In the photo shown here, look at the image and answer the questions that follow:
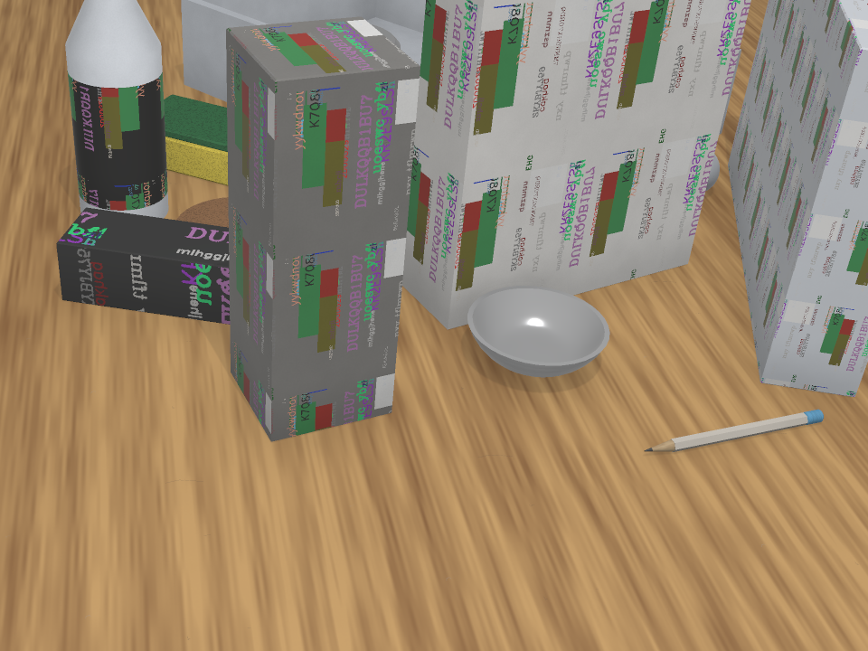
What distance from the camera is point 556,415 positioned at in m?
0.656

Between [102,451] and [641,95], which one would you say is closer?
[102,451]

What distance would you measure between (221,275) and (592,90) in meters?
0.240

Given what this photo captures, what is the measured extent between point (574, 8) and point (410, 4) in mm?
523

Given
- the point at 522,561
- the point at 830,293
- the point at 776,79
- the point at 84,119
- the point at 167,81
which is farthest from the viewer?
the point at 167,81

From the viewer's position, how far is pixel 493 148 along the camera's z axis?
0.659 meters

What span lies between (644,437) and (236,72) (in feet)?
0.959

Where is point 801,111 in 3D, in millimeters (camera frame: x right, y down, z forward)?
(219, -128, 699)

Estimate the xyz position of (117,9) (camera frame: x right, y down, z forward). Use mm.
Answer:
(-193, -193, 715)

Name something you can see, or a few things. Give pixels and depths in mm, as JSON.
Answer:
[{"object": "pencil", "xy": [739, 431], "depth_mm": 647}]

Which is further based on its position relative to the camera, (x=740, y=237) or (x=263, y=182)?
(x=740, y=237)

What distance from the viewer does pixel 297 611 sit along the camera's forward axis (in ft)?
1.709

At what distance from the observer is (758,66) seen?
877 millimetres

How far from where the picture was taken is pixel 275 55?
0.527 meters

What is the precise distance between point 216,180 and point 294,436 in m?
0.292

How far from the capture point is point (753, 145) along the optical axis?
84.5 centimetres

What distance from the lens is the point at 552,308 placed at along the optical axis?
72.1 cm

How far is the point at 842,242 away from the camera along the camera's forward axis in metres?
0.642
